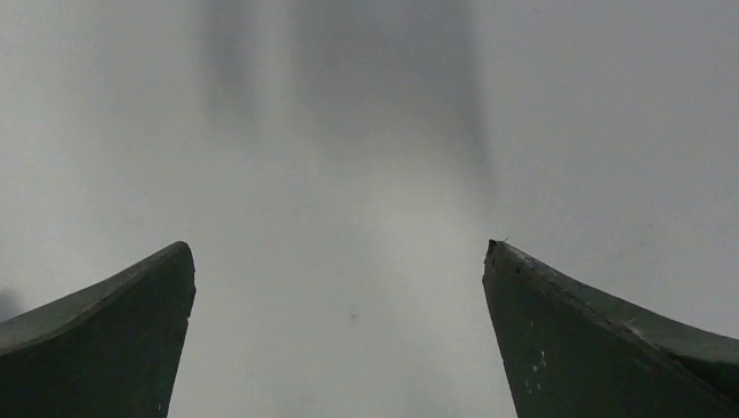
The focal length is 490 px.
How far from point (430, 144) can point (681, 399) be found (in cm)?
13.0

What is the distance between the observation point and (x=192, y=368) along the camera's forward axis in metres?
0.206

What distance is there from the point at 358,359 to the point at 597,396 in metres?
0.120

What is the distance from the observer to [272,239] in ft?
0.647

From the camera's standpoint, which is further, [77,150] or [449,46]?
[77,150]

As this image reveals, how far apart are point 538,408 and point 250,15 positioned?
0.169m

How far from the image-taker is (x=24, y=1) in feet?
0.680

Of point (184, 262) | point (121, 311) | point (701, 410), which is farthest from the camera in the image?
point (184, 262)

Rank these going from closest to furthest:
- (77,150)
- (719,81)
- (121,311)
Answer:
1. (121,311)
2. (719,81)
3. (77,150)

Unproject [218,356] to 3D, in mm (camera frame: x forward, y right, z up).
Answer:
(204, -64, -62)

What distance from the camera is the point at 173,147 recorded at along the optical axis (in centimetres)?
20.1

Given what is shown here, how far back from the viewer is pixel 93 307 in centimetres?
9.1

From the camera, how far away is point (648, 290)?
0.178m

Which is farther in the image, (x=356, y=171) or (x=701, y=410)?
(x=356, y=171)

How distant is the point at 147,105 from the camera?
0.201 meters

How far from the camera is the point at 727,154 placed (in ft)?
0.564

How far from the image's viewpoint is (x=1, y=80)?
21.1 centimetres

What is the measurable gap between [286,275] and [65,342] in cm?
12.1

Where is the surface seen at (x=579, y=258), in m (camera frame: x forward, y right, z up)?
(0.181, 0.075, -0.018)

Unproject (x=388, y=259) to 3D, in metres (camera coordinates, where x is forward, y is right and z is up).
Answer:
(0.191, 0.007, -0.019)

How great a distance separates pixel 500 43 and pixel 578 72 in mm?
29

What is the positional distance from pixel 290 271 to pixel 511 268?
96 millimetres

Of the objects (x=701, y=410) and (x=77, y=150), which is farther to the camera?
(x=77, y=150)
